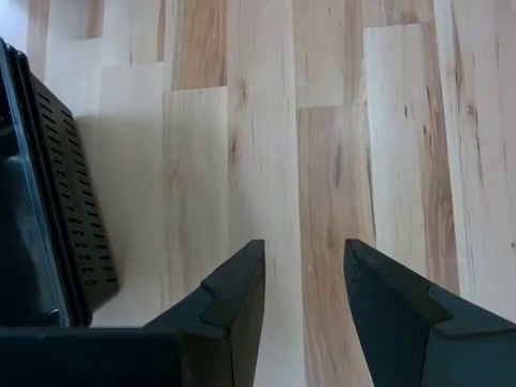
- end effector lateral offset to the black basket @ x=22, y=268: left: 17.2 centimeters
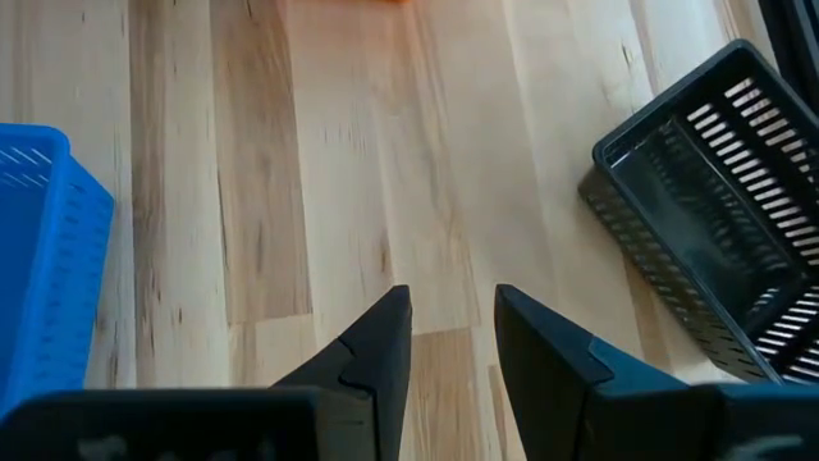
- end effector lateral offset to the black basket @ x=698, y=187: right: 16.7 centimeters
